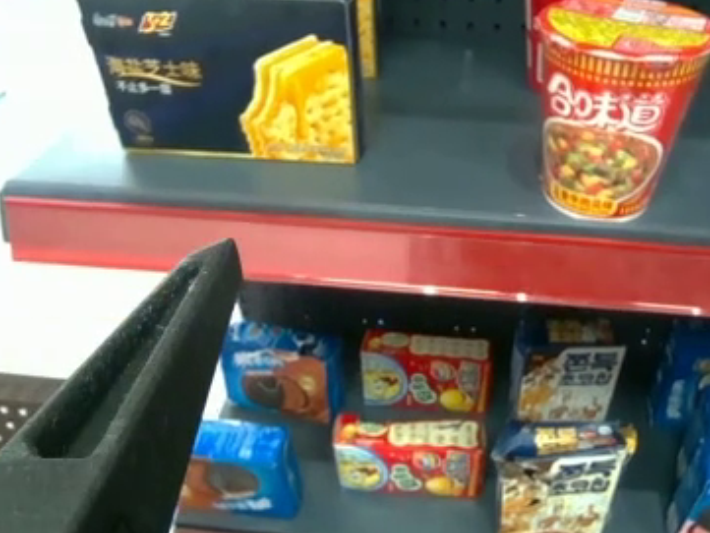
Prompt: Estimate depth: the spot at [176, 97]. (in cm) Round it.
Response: Close to 41 cm.

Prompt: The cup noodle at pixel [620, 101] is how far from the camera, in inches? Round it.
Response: Roughly 12 in.

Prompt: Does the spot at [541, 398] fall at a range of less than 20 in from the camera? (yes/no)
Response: No.

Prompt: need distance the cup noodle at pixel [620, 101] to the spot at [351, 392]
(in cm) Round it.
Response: Estimated: 51 cm.

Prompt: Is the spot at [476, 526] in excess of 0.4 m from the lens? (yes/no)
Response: Yes.

